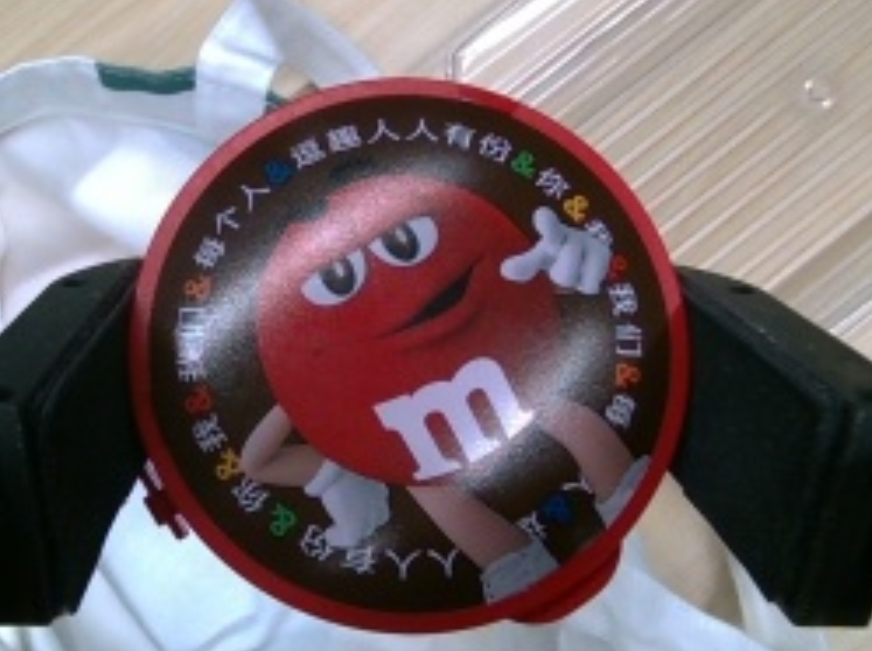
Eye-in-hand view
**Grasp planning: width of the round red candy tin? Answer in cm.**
About 6.6 centimeters

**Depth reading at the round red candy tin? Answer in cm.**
About 8.9 centimeters

